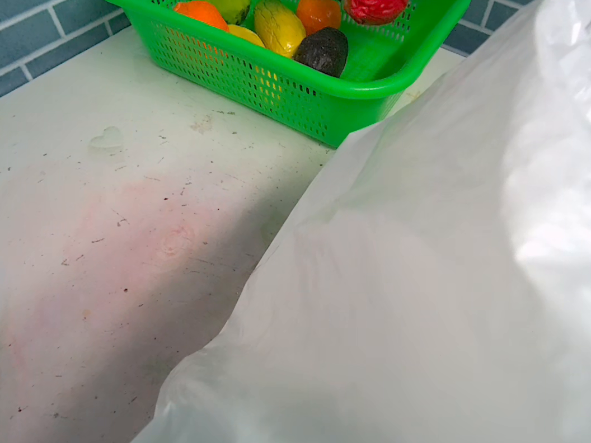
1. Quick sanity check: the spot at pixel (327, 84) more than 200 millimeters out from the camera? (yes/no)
Yes
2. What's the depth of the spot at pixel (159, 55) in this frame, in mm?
458 millimeters
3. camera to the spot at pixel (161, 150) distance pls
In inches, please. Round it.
16 inches
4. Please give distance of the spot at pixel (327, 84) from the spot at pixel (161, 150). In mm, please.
192 millimeters
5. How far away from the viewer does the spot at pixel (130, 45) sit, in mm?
519 millimeters
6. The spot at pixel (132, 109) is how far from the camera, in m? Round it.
0.44 meters
